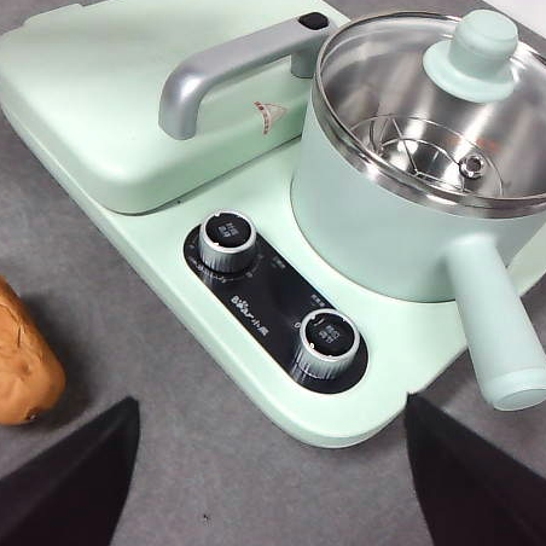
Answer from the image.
[request] Sweeping the potato away from the lid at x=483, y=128 means moving it which way in the image, left or right?
[reply] left
[request] From the camera's view, which side of the potato should you push, left or right, to slide it toward the lid?
[reply] left
